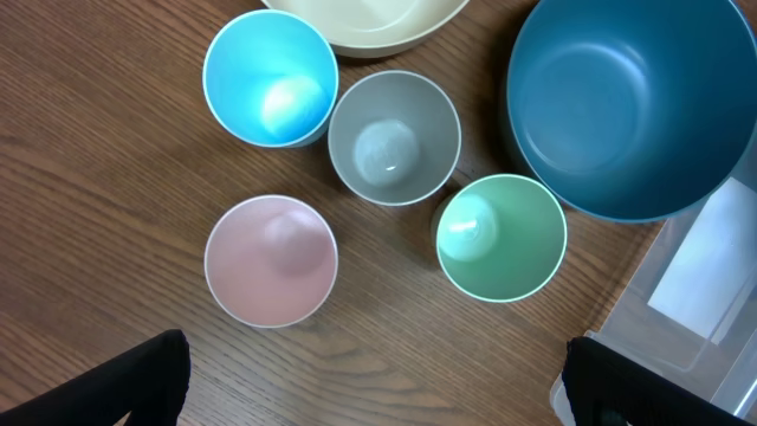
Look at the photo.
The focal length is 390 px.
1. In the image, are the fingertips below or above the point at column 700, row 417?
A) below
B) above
B) above
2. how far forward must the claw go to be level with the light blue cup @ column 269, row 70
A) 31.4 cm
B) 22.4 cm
B) 22.4 cm
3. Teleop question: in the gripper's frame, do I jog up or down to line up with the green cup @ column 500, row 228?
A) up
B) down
B) down
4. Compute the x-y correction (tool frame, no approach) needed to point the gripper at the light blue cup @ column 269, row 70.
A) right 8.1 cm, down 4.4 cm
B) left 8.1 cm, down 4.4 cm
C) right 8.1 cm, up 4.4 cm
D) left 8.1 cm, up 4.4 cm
D) left 8.1 cm, up 4.4 cm
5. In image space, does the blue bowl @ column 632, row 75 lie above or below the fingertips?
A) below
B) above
B) above
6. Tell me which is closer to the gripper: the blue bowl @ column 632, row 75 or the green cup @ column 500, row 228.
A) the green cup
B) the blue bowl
A) the green cup
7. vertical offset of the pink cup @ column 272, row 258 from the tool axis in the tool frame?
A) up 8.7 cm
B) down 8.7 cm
B) down 8.7 cm
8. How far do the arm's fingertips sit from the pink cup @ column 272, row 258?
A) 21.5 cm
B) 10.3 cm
A) 21.5 cm
